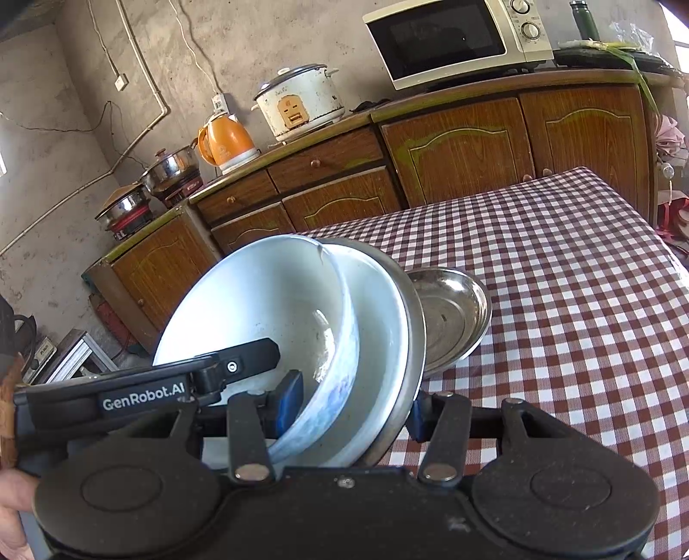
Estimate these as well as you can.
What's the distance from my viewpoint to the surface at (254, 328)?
177 mm
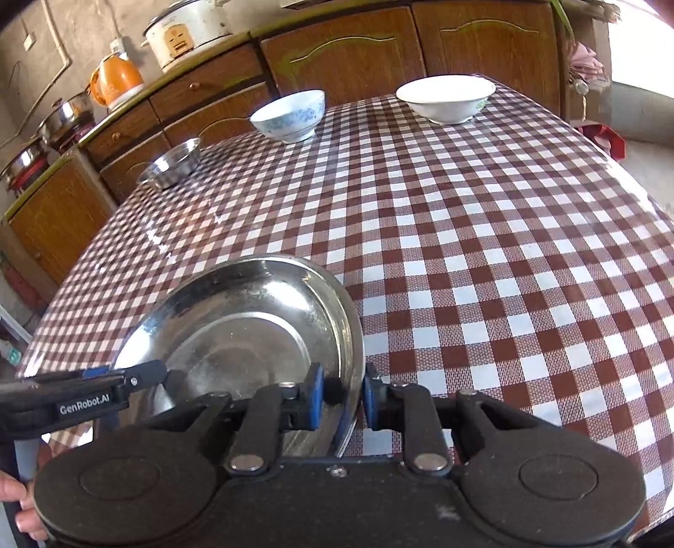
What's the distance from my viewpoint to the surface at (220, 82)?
650 mm
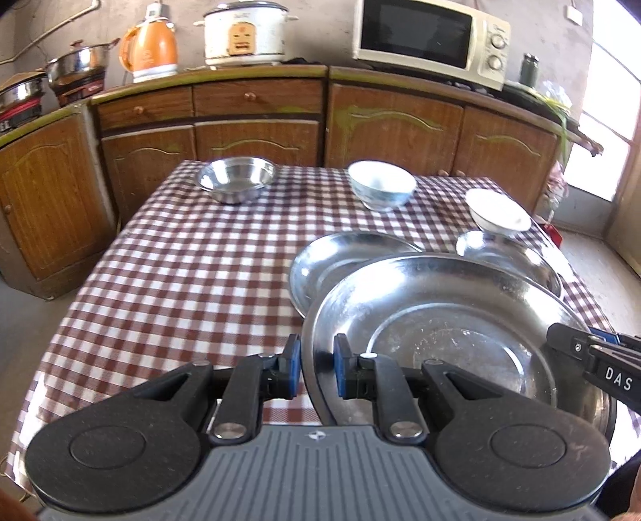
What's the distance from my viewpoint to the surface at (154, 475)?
41 mm
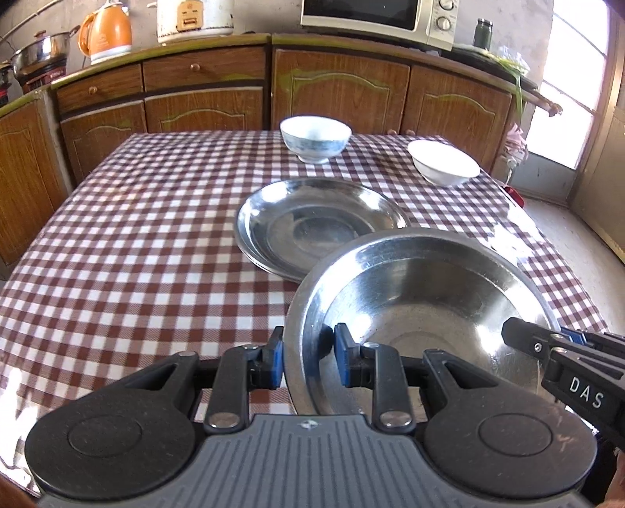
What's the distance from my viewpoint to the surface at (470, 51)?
659 mm
